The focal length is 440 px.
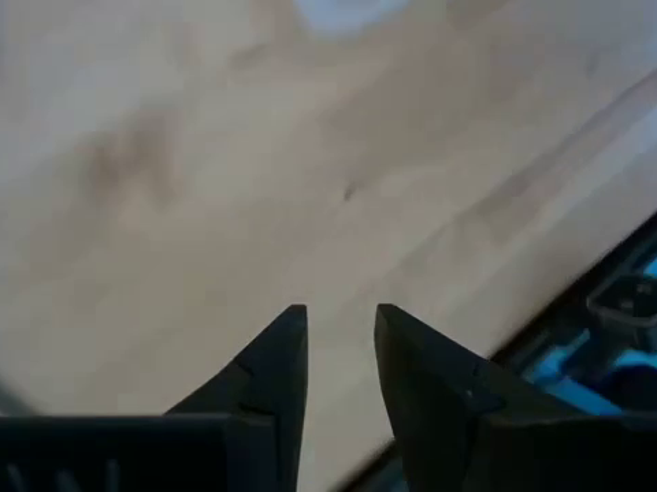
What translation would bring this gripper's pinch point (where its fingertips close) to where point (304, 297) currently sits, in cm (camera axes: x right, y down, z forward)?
(-1.7, 1.0, 15.2)

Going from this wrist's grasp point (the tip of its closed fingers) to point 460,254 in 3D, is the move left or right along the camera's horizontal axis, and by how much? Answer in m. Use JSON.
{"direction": "right", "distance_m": 0.085}

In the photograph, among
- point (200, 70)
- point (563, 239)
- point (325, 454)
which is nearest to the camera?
point (200, 70)

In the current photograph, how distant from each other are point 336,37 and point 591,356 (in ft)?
0.809

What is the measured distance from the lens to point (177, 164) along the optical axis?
22.5 centimetres

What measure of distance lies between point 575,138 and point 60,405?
0.366 metres

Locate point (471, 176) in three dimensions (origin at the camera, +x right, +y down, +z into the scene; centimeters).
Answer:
(9.3, -4.5, 29.8)

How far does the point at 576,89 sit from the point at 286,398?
33.8 centimetres

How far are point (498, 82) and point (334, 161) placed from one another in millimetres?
127

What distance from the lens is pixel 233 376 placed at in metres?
0.068

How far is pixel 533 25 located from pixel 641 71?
10.1cm

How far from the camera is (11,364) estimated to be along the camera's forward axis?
0.205m

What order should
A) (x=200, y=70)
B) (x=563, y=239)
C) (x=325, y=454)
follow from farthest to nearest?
(x=563, y=239) → (x=325, y=454) → (x=200, y=70)

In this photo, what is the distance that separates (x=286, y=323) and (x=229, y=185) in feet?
0.522

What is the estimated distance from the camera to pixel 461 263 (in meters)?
0.303

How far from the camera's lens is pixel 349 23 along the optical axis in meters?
0.250

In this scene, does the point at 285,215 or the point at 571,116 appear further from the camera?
the point at 571,116

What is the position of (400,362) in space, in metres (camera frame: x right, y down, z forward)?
(0.013, 0.022, 0.084)

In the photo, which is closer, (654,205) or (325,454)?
(325,454)

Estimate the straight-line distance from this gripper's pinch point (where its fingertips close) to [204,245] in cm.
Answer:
14.5

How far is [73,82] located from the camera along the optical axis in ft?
0.662

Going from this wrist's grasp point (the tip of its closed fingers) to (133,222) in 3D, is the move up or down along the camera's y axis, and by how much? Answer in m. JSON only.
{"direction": "up", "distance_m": 0.032}

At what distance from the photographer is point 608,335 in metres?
0.285

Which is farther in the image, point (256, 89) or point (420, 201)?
point (420, 201)

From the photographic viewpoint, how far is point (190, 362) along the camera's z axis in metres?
0.240

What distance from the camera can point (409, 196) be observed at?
0.282 meters

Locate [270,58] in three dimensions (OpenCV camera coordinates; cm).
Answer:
(-3.2, -10.1, 23.7)
